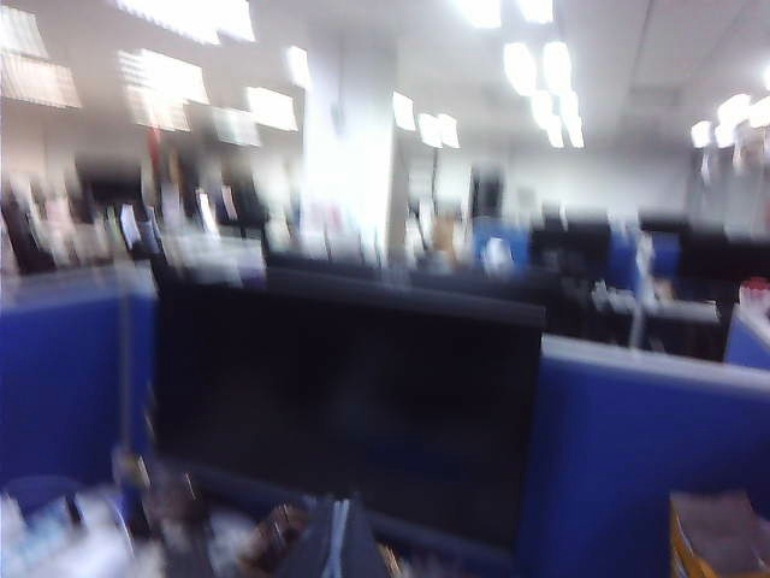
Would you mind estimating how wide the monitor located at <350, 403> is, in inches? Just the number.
13.0
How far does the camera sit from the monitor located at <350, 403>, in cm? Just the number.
79.8
